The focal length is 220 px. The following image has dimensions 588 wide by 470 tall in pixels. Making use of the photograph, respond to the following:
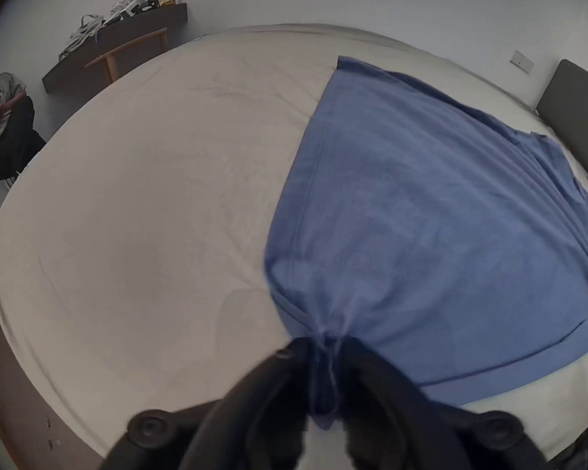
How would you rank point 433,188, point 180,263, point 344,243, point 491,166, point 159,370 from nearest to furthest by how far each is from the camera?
point 159,370 < point 180,263 < point 344,243 < point 433,188 < point 491,166

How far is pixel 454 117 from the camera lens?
0.28 m

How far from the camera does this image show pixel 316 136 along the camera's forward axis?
0.20 metres

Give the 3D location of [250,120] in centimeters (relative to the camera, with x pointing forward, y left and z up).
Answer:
(21.6, 5.0, 12.1)

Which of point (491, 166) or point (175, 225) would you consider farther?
point (491, 166)

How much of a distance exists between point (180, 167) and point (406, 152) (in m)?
0.23

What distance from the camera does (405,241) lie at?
0.16 meters

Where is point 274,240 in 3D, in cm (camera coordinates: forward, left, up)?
(14.1, 1.2, -0.4)

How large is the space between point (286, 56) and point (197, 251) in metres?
0.48

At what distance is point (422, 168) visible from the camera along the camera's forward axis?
0.659 ft

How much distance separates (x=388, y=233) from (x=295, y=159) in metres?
0.10

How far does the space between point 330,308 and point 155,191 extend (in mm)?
165

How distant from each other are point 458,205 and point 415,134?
10.3 cm

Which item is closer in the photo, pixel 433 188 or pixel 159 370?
pixel 159 370

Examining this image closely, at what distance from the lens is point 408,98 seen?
0.887ft

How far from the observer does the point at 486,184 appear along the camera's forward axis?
196 millimetres

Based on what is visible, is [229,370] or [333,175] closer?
[229,370]

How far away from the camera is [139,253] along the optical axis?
5.21 inches

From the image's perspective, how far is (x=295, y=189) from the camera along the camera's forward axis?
0.556ft

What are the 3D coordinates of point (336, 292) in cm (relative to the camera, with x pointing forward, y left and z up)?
(14.2, -2.8, -3.8)

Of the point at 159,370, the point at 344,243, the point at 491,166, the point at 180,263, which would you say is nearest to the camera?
the point at 159,370

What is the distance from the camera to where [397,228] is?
164 mm

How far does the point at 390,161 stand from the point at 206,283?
19.8 cm
